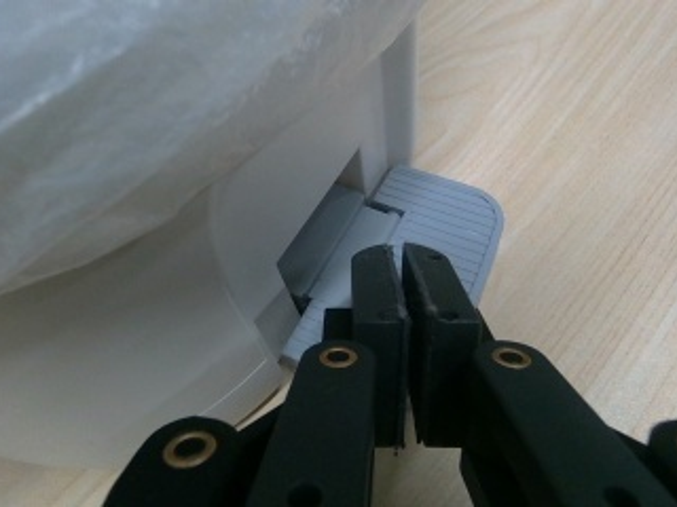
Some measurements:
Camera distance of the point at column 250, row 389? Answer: roughly 95 mm
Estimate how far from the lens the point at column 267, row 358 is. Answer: roughly 93 mm
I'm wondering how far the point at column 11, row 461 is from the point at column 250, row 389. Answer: roughly 76 mm
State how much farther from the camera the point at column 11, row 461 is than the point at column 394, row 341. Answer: roughly 48 mm
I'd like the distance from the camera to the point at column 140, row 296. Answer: roughly 70 mm
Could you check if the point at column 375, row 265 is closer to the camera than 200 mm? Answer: yes
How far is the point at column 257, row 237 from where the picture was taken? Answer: roughly 85 mm
